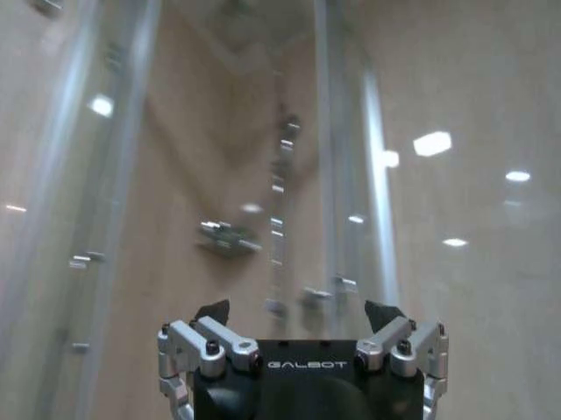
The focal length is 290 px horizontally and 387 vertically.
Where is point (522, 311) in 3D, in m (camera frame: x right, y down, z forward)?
(0.628, 0.193, 0.742)

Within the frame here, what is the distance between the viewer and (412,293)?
867 mm

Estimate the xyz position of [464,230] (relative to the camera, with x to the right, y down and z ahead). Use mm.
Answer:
(548, 39, 858)

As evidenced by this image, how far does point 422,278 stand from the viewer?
2.891 ft

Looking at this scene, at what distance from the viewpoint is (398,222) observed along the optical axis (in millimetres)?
945

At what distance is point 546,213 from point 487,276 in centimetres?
19.2

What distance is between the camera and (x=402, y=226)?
0.942 metres

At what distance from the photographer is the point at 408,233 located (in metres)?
0.934

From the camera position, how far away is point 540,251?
2.475 feet

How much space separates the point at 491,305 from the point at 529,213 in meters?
0.223

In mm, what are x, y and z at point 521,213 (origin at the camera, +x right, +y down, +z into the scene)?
(670, 0, 797)

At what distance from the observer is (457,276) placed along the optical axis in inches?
32.93

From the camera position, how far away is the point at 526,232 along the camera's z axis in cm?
78.0

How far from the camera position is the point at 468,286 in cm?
81.8
